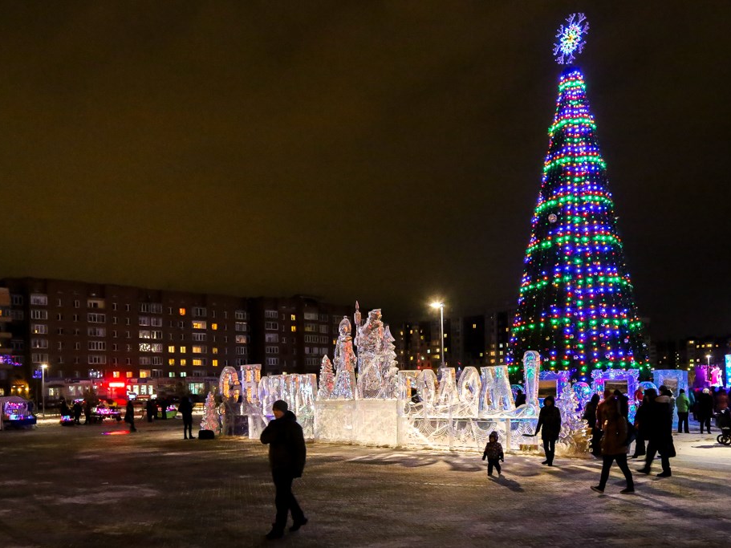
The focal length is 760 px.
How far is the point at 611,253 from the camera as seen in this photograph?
33.7m

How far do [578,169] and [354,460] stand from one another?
2056 cm

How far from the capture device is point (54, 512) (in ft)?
38.1

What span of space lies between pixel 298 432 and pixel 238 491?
15.0ft

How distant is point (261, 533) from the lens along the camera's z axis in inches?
374

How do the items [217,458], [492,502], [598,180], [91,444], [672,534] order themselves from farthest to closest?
[598,180]
[91,444]
[217,458]
[492,502]
[672,534]

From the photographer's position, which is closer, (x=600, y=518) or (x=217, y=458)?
(x=600, y=518)

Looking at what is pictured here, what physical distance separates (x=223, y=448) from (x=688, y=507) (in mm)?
15090

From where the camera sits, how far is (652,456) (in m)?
14.2

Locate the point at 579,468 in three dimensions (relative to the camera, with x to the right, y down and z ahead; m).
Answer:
(4.37, 3.96, 15.44)

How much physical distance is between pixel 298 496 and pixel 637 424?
269 inches

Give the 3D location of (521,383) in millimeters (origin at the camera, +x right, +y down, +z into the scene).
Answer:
(7961, 5594, 38531)

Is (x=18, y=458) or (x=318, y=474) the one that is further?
(x=18, y=458)

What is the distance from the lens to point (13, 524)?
35.3 feet

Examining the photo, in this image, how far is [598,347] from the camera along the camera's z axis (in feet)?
113

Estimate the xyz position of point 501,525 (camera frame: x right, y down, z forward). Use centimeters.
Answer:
(170, 316, 951)

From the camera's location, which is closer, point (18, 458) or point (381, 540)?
point (381, 540)

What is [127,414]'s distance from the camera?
1344 inches

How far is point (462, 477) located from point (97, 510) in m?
6.54

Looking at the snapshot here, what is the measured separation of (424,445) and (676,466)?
712cm

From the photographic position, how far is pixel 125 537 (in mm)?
9556

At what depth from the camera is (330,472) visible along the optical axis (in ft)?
51.9

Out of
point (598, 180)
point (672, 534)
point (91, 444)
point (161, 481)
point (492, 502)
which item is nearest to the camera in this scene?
point (672, 534)
